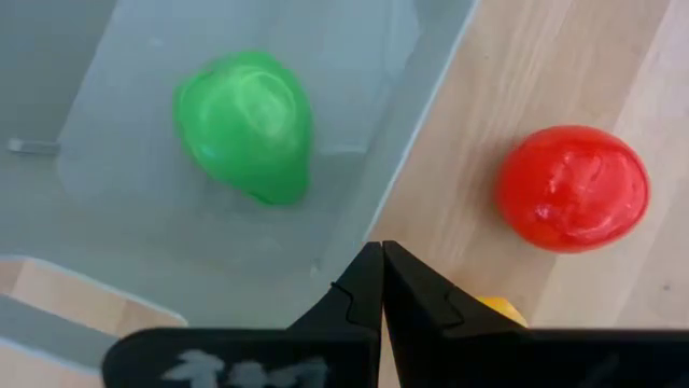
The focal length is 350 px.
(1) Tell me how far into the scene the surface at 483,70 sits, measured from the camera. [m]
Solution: 0.167
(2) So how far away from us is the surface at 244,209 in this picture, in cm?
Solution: 15.9
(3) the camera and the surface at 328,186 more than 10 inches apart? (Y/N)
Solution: N
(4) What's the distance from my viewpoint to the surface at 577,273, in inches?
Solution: 7.1
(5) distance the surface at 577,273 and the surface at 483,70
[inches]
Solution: 4.5
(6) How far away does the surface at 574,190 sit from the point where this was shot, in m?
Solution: 0.133
